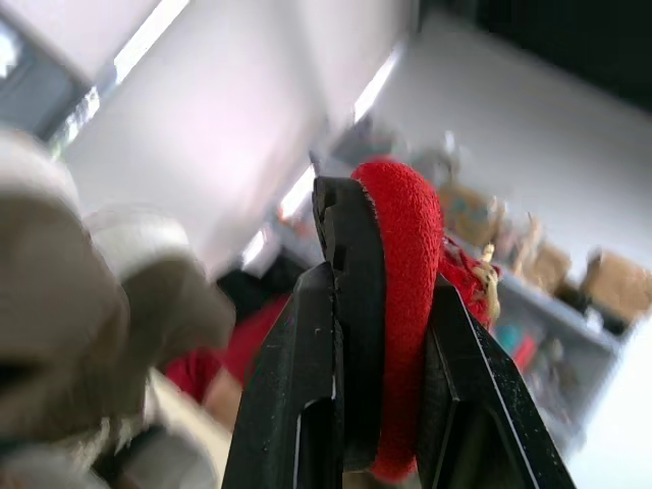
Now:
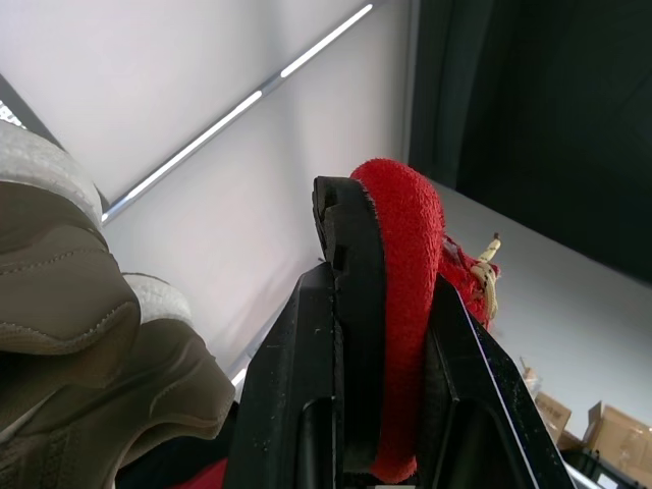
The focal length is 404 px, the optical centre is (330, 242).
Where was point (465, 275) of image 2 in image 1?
on the gripper
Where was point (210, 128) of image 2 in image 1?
out of view
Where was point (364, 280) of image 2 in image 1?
on the gripper
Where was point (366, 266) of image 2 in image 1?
on the gripper
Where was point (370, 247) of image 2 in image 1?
on the gripper
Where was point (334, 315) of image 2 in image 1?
on the gripper
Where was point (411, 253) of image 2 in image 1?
on the gripper
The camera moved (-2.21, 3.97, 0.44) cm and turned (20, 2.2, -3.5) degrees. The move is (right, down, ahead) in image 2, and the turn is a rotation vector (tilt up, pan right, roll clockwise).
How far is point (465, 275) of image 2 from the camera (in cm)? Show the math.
Match in image 1: it moves with the camera, so can't triangulate
Estimated depth ≈ 10.7 cm
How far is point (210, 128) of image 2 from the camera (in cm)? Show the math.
Match in image 1: out of view, so can't triangulate
Estimated depth ≈ 119.1 cm
